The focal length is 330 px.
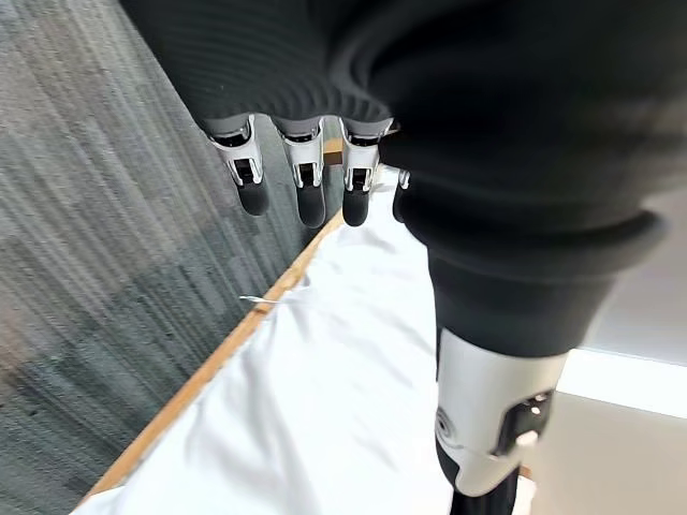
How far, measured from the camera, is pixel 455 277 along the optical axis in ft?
0.215

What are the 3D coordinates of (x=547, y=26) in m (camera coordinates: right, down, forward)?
(0.025, -0.032, 0.042)

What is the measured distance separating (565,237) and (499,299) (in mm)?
15

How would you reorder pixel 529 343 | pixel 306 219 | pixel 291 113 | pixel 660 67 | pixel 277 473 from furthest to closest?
pixel 277 473
pixel 306 219
pixel 291 113
pixel 529 343
pixel 660 67

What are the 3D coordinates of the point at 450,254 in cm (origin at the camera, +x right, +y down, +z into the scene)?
(1.9, -0.4, 6.3)

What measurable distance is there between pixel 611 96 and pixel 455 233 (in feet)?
0.091

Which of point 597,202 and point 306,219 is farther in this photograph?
point 306,219

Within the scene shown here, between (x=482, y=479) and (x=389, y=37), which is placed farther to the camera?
(x=482, y=479)

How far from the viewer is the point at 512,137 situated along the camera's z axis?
5.0 cm

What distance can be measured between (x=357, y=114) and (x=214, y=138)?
0.229 ft

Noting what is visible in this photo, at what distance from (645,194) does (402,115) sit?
0.041m

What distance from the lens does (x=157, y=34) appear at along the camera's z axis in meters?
0.066

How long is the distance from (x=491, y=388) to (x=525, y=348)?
0.50 inches

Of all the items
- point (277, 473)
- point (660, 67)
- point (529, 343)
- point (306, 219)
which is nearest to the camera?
point (660, 67)

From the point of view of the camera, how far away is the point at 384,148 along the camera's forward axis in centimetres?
6.7

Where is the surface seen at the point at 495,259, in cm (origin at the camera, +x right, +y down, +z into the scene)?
(2.5, -0.3, 5.7)

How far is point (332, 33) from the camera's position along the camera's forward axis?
2.22 inches

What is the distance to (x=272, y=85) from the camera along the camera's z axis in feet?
0.242

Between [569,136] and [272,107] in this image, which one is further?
[272,107]

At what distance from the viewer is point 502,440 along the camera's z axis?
76 mm

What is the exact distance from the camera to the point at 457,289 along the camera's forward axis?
0.217 feet

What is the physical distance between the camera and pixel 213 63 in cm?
7.0
